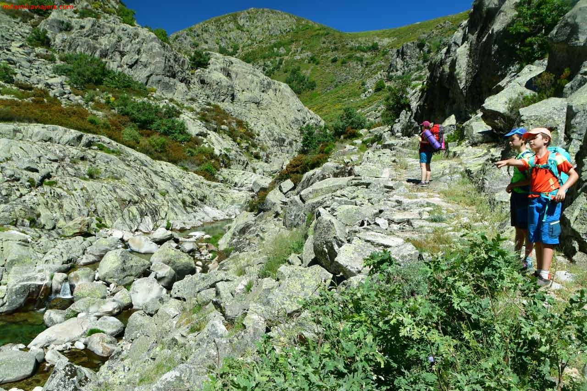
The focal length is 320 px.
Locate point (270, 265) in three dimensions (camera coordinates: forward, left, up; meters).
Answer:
(7.75, 0.56, -1.69)

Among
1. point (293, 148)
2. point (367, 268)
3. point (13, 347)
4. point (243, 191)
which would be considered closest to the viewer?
point (367, 268)

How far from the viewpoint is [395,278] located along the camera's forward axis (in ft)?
12.5

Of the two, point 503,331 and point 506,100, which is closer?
point 503,331

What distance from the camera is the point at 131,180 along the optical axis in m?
24.0

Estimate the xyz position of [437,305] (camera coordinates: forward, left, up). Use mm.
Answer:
(2855, -1278, -972)

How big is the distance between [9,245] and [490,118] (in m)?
20.4

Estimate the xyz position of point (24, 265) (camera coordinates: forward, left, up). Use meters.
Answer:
(13.48, 11.23, -2.92)

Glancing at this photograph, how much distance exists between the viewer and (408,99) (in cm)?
2873

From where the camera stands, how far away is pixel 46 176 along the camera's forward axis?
19.6 m

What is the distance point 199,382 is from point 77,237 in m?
16.5

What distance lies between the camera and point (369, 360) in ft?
8.25

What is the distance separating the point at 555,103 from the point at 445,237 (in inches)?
241

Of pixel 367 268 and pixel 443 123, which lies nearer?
pixel 367 268

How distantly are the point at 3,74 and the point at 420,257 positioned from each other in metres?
41.0

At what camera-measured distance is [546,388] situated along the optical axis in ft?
7.40

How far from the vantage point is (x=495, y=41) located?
656 inches

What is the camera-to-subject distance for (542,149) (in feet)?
14.3

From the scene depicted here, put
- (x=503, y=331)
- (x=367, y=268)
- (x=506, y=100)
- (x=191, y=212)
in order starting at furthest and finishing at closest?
(x=191, y=212)
(x=506, y=100)
(x=367, y=268)
(x=503, y=331)

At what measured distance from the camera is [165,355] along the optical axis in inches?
239

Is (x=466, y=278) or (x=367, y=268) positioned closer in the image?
(x=466, y=278)

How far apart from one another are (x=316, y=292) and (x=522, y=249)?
3016mm

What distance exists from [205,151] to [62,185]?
18253 millimetres
